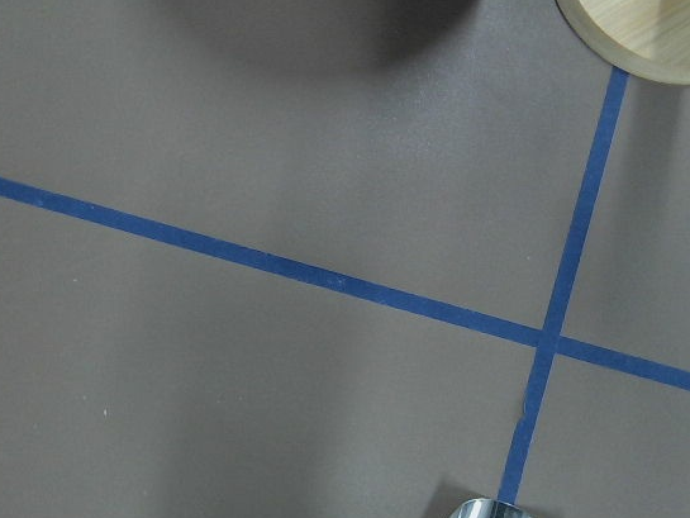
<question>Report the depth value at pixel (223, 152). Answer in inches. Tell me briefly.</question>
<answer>It's about 12.9 inches away.</answer>
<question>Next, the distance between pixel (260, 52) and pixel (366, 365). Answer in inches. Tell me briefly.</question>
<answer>roughly 7.2 inches</answer>
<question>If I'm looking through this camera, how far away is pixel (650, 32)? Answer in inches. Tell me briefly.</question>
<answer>It's 12.4 inches away.</answer>
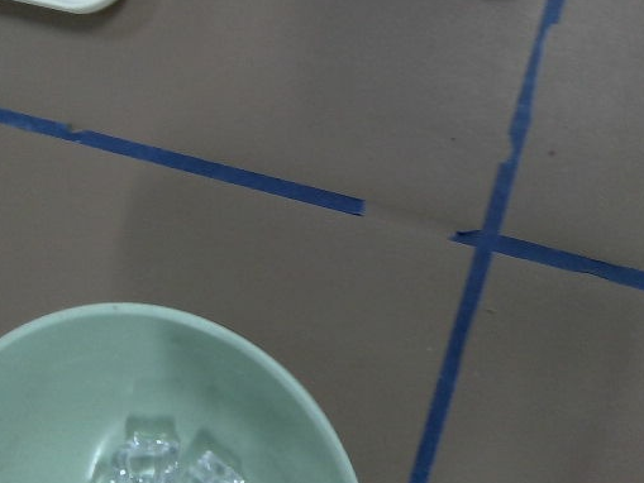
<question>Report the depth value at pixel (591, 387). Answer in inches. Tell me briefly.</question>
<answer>It's about 12.3 inches away.</answer>
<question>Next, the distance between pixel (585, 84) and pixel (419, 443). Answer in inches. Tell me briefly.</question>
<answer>roughly 8.7 inches</answer>
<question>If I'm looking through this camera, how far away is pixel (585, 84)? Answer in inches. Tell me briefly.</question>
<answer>It's 13.1 inches away.</answer>
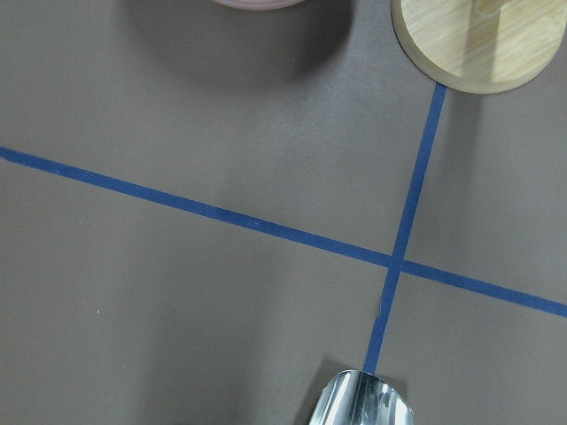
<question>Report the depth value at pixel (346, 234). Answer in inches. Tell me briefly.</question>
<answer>It's about 13.2 inches away.</answer>
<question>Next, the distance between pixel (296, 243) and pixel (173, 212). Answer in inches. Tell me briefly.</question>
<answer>roughly 4.1 inches</answer>
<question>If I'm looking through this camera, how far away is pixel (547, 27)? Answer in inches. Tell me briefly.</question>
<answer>It's 13.5 inches away.</answer>
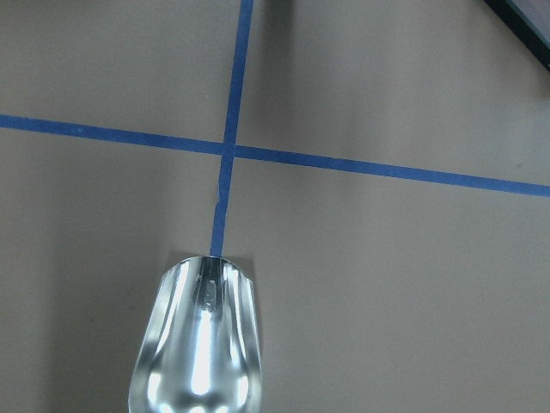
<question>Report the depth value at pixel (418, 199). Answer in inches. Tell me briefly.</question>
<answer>It's about 13.7 inches away.</answer>
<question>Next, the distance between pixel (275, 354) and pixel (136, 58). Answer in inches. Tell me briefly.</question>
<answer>roughly 10.7 inches</answer>
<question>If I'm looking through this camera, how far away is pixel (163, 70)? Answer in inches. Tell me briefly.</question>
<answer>It's 12.7 inches away.</answer>
